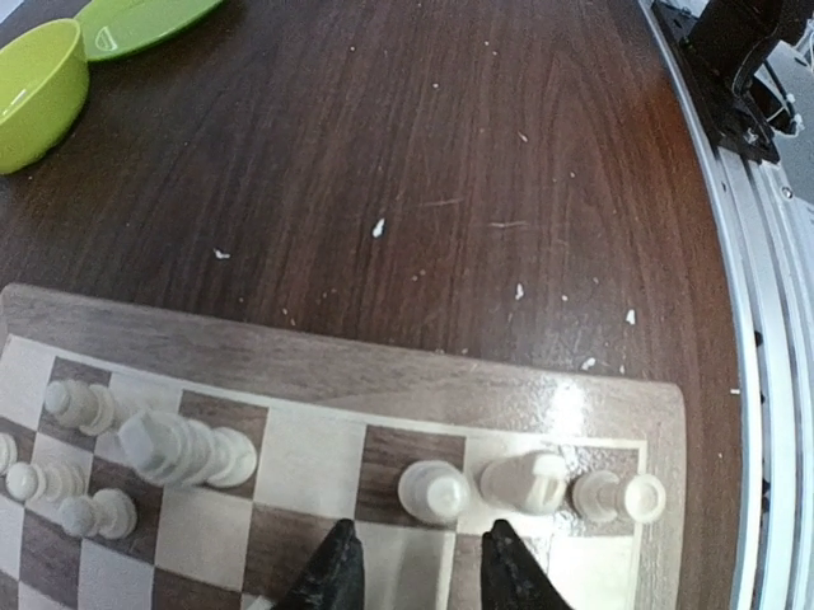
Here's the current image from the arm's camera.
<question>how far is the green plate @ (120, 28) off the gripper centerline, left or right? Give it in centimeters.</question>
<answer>left by 24 cm</answer>
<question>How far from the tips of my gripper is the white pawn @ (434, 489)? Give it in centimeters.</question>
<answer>roughly 2 cm</answer>
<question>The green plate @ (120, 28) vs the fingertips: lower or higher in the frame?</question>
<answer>higher</answer>
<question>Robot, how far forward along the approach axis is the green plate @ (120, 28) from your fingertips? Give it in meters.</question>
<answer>roughly 0.23 m</answer>
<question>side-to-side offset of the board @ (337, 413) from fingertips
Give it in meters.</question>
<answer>left by 0.03 m</answer>
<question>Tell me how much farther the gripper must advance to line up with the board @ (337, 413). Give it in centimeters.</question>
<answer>roughly 4 cm</answer>
